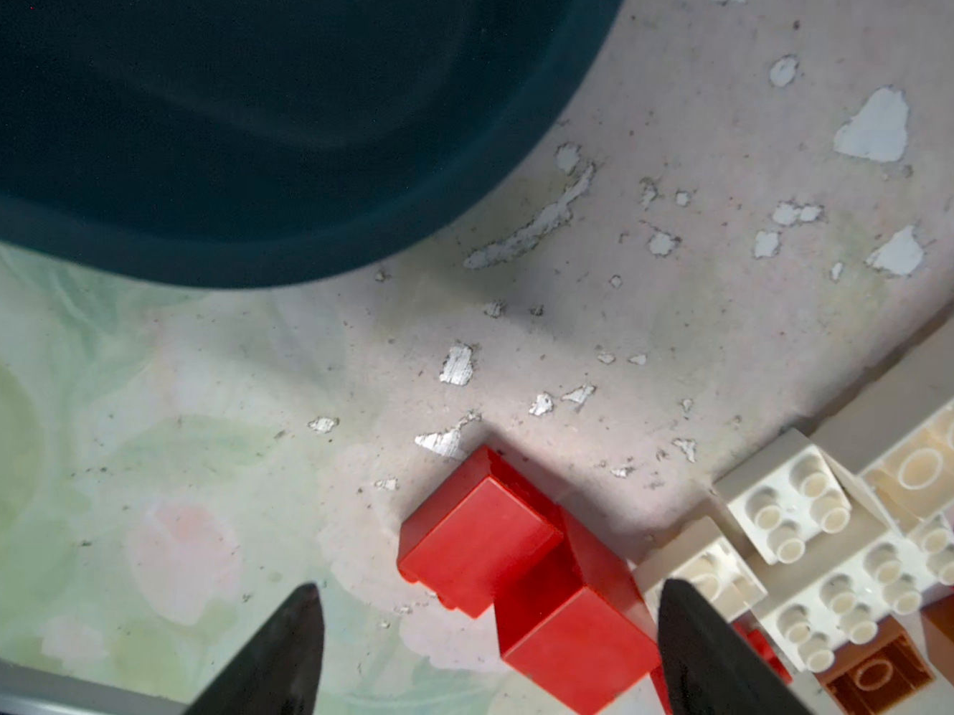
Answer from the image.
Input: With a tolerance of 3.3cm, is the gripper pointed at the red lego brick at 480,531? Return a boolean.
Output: true
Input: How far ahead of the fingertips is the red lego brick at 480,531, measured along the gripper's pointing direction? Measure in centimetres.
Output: 3.6cm.
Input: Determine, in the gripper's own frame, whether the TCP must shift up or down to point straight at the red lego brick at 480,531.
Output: Down.
